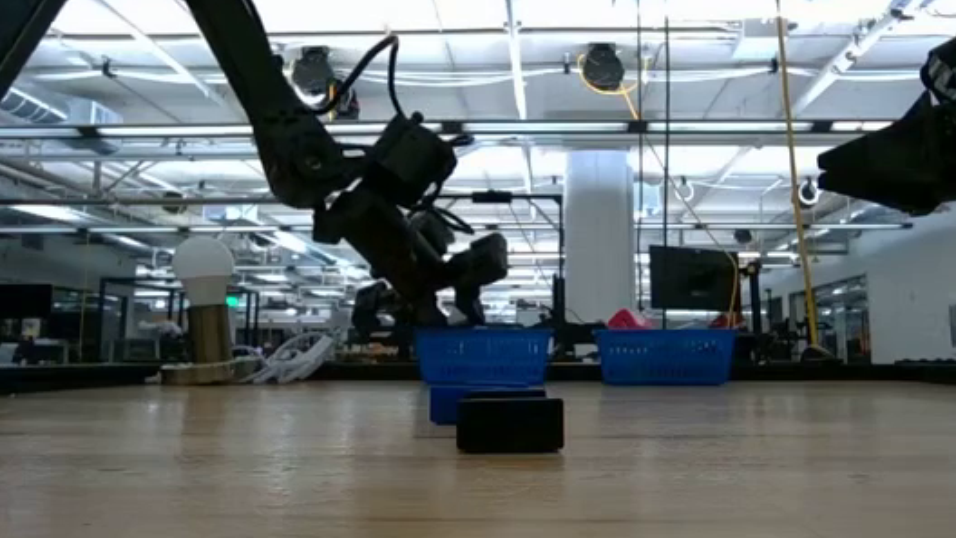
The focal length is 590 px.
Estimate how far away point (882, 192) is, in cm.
47.9
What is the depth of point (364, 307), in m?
0.623
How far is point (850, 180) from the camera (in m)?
0.487
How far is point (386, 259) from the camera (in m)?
0.556
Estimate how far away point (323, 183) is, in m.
0.512
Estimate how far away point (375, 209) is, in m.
0.529
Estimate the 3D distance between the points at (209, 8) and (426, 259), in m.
0.274
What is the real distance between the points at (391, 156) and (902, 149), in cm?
41.9
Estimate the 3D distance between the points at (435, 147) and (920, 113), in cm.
39.8
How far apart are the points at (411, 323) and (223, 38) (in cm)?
30.6
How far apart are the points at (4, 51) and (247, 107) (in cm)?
15.6
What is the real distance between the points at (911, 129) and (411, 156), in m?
0.407
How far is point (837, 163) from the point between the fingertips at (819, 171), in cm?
3.3
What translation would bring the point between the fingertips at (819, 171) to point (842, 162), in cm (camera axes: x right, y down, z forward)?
0.1, 0.0, -3.6
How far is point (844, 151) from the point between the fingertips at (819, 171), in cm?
3.7
